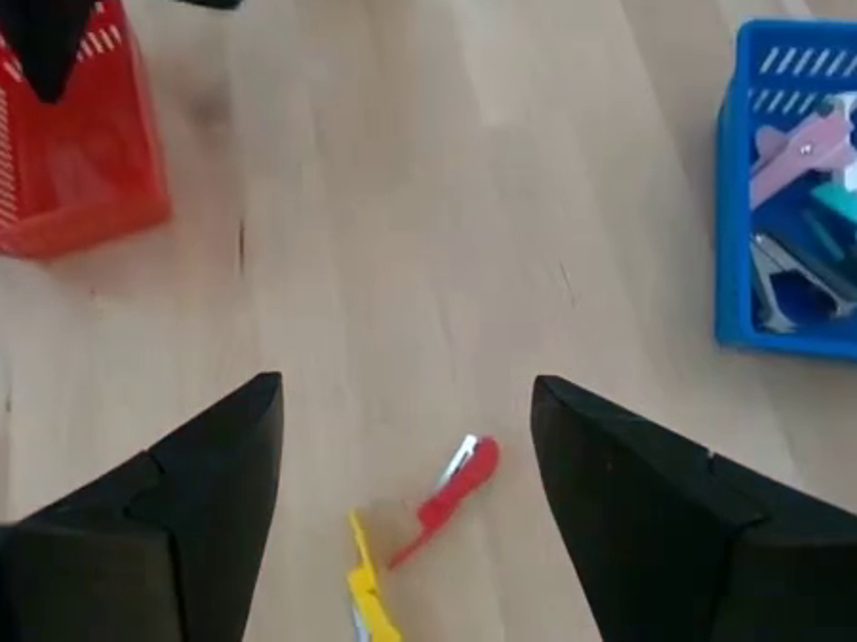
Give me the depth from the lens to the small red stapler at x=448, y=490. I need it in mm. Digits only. 280
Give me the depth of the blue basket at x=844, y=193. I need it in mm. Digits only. 283
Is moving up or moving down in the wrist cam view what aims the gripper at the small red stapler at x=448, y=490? down
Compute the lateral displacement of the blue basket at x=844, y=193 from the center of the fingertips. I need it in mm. 215 right
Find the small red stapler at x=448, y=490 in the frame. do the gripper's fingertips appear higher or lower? higher
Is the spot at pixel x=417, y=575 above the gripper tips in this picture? no
